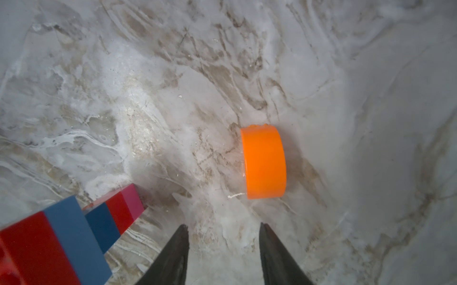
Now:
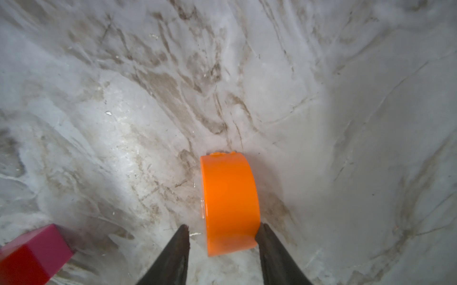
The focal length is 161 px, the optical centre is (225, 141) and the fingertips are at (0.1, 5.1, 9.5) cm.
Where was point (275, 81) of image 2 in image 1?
[304, 67]
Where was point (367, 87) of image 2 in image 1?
[379, 68]
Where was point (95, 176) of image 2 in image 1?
[167, 144]
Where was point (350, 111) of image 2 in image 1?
[366, 88]
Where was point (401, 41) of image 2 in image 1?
[404, 32]
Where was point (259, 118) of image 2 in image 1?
[292, 96]
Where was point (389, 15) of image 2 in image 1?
[392, 13]
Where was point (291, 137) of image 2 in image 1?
[317, 110]
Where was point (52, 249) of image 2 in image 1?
[129, 205]
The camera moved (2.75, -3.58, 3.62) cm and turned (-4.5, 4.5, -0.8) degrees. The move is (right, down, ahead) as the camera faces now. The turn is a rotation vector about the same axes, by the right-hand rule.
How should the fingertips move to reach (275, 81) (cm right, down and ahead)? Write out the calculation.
In image 1: (304, 67)
Lens distortion: small, but non-square pixels can throw off triangulation
Depth ≈ 11.4 cm
Right of the camera ≈ 3.6 cm
Down from the camera ≈ -4.0 cm
Offset = (right, down, depth) - fingertips = (3.6, -4.0, 11.4) - (0.1, 5.1, 9.5) = (3.5, -9.1, 1.9) cm
Between the fingers? no
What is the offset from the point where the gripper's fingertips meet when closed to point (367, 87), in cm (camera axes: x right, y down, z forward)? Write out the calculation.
In image 1: (379, 68)
Lens distortion: small, but non-square pixels can throw off triangulation
Depth ≈ 11.7 cm
Right of the camera ≈ 10.4 cm
Down from the camera ≈ -3.7 cm
Offset = (right, down, depth) - fingertips = (10.4, -3.7, 11.7) - (0.1, 5.1, 9.5) = (10.3, -8.8, 2.2) cm
Between the fingers? no
